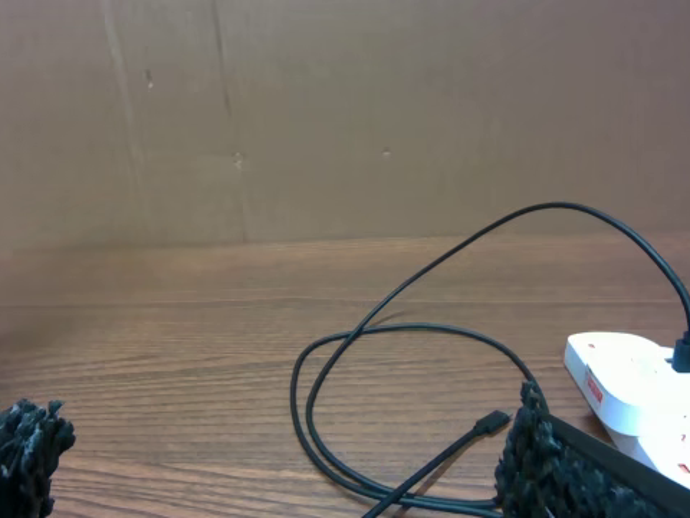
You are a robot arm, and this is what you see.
**Question:** Would the gripper have to move left or right to meet the connector near (x=689, y=354)?
**Answer:** right

**Question:** how far ahead along the gripper direction is the connector near (x=689, y=354)
In cm, please.
**Answer:** 14.5 cm

